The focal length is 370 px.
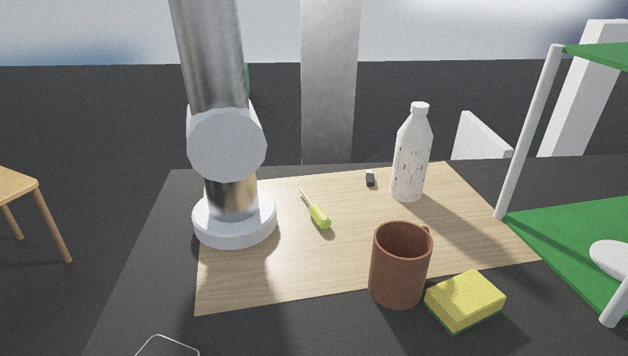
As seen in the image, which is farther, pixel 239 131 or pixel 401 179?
pixel 401 179

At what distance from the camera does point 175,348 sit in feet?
1.439

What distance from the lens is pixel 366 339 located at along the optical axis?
1.511 ft

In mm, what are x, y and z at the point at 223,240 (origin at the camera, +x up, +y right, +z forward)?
(-98, -143, 576)

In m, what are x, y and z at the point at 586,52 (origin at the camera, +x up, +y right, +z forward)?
(0.163, 0.354, 0.476)

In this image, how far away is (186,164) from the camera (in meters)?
2.603

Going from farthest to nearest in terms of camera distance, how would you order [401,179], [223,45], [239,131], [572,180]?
[572,180], [401,179], [239,131], [223,45]

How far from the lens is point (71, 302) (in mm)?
1591

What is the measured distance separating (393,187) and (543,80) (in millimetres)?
298

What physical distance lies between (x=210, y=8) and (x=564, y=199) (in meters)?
0.722

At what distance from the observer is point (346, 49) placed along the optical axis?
206.4 centimetres

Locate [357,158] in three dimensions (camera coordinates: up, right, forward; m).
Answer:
(0.145, 0.319, 2.697)

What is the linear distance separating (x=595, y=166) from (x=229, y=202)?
32.10 inches

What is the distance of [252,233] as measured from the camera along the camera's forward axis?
583 millimetres

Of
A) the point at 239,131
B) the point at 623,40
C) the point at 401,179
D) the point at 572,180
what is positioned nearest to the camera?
the point at 239,131

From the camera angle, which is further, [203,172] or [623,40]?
[623,40]

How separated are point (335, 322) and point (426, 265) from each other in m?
0.139

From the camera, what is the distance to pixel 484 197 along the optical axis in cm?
72.5

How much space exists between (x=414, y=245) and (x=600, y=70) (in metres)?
1.699

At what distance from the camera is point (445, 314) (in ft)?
1.526

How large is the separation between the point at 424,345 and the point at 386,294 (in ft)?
0.246

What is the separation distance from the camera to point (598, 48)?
1.624ft
